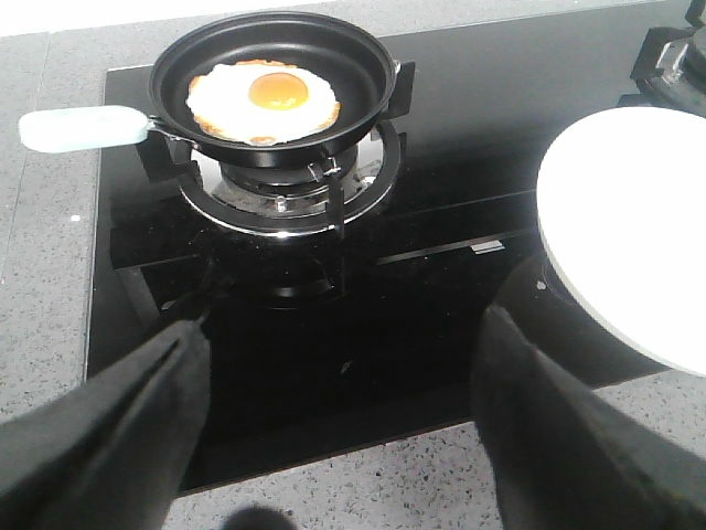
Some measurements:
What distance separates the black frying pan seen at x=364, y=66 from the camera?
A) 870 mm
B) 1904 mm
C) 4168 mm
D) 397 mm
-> D)
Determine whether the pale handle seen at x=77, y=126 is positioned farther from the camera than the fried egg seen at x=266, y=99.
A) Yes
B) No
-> B)
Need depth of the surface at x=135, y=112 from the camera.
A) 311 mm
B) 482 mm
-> A)
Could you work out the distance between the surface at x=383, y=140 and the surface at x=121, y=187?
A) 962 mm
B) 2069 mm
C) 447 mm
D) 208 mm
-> D)
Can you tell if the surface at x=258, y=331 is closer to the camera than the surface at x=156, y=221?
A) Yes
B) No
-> A)
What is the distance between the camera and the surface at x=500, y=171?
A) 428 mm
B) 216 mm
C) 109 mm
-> A)
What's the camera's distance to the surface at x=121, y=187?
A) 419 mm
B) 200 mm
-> A)
